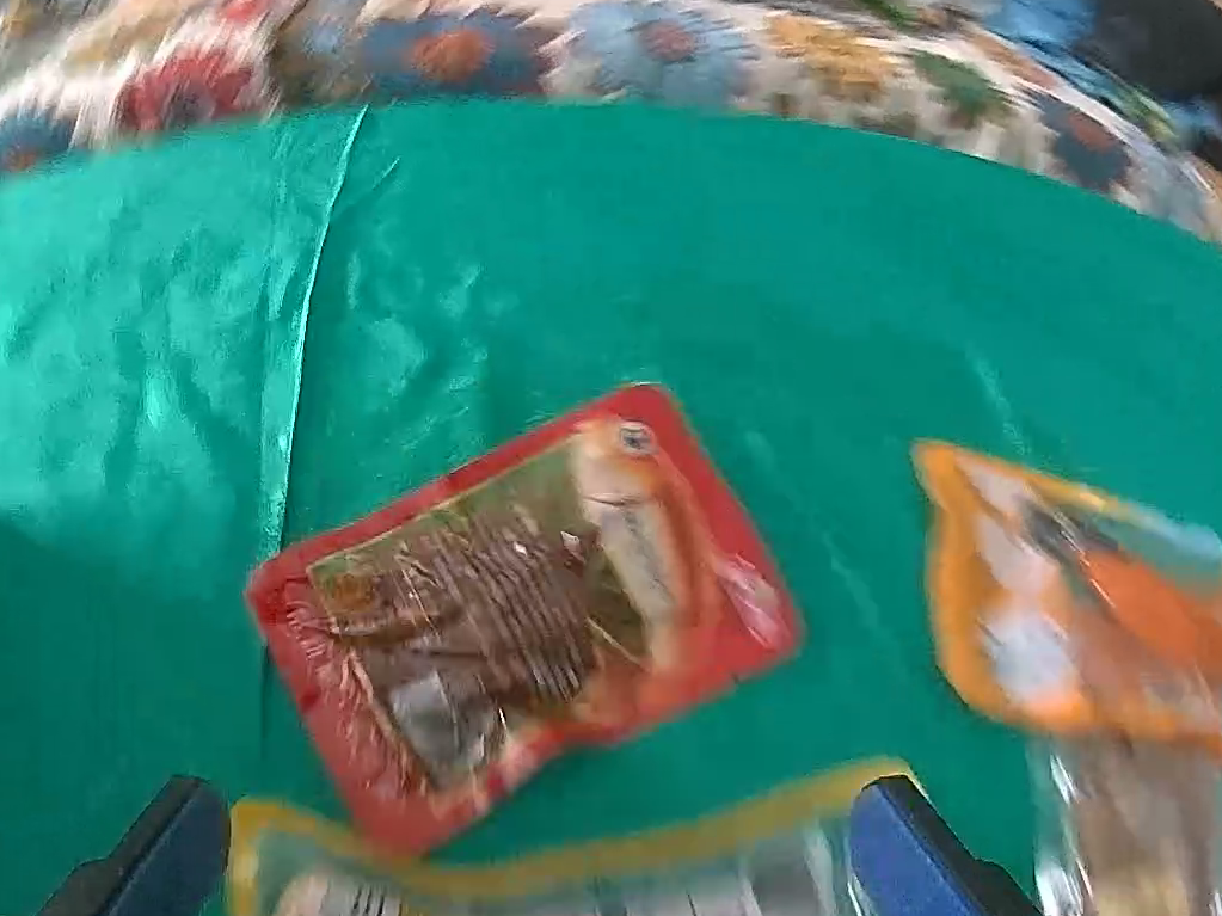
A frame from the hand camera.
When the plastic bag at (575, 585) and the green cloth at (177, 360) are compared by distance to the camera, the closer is the plastic bag.
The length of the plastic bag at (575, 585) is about 11.5 centimeters.
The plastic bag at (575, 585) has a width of 7.1 centimeters.
